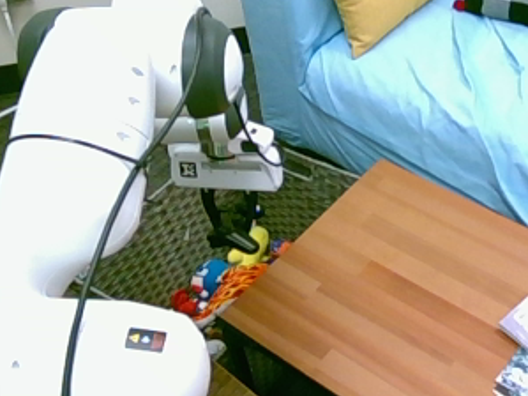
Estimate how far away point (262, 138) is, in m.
1.191
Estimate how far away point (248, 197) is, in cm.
125.8
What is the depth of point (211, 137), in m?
1.076
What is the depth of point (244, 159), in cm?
121.0
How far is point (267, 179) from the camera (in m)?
1.225
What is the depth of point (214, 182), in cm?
124.4
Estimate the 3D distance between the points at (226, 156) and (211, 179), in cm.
6.5
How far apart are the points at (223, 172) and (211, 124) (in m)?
0.184
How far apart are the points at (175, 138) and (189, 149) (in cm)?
14.8
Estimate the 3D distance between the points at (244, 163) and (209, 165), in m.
0.066
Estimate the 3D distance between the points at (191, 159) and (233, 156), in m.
0.082
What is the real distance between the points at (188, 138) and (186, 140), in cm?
0.6
